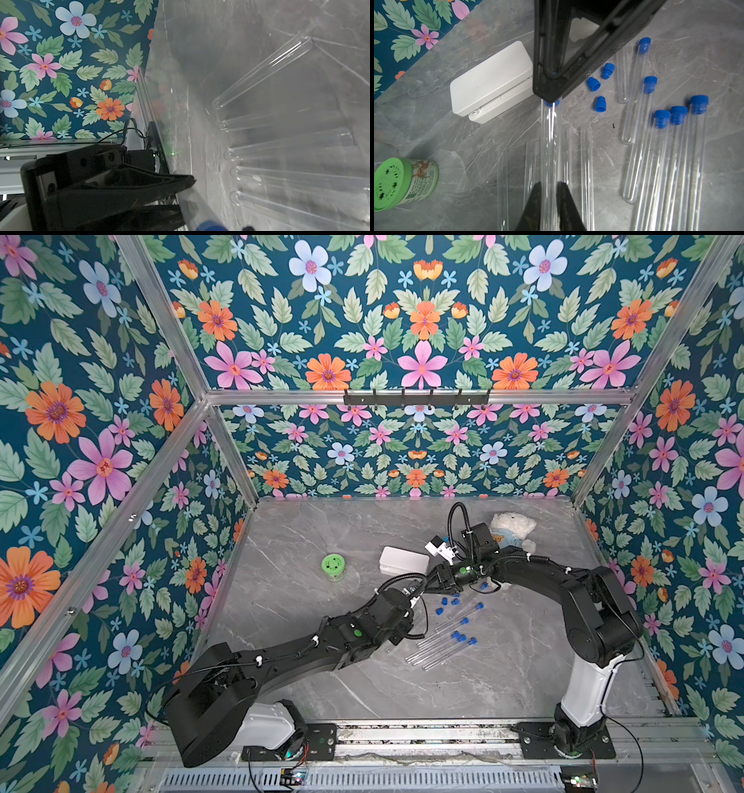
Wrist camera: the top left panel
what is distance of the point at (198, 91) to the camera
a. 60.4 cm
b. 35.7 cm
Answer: b
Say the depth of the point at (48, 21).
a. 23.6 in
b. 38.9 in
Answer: a
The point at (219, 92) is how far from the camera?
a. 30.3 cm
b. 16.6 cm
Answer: a
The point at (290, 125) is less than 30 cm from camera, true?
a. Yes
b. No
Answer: a
